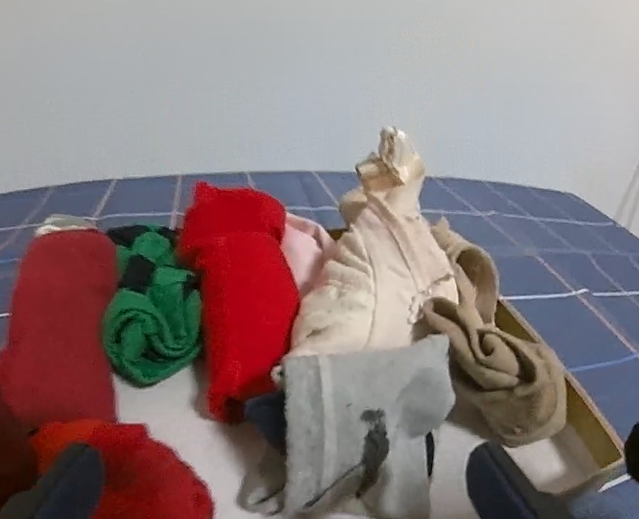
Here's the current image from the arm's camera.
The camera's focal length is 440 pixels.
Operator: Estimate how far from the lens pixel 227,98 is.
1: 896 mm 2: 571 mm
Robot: 2
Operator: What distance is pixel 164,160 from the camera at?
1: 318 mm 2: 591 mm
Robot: 2
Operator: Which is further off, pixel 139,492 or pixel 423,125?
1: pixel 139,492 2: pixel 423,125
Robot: 2
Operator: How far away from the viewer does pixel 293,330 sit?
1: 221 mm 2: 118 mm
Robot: 1
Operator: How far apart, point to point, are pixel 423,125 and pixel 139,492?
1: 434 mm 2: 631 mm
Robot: 2
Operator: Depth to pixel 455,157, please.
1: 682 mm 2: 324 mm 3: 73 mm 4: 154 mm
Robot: 1
